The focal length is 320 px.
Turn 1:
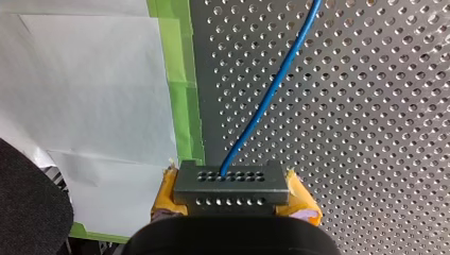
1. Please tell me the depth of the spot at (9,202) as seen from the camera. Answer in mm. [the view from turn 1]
549 millimetres
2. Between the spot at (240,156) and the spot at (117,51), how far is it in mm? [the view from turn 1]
222 millimetres
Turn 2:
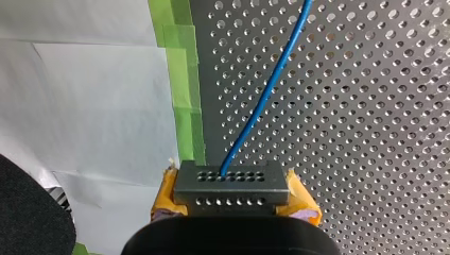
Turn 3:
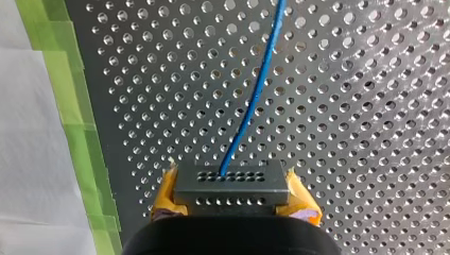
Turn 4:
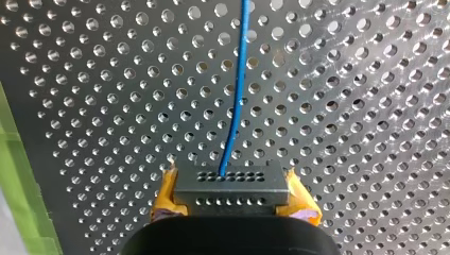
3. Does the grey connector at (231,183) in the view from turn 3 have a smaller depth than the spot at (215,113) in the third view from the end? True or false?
True
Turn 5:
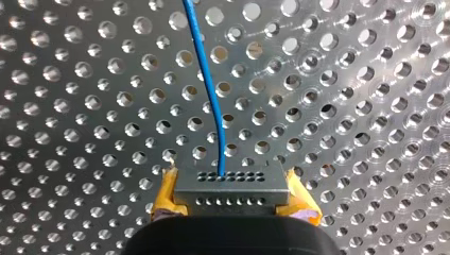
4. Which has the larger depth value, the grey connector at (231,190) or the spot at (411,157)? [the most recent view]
The spot at (411,157)
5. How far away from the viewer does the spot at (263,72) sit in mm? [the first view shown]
390 millimetres
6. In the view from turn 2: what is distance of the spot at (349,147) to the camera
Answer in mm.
411 millimetres
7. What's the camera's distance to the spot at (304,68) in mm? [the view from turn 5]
181 millimetres
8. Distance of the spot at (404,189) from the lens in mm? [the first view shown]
443 millimetres
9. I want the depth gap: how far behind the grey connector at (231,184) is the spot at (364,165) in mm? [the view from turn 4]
163 millimetres
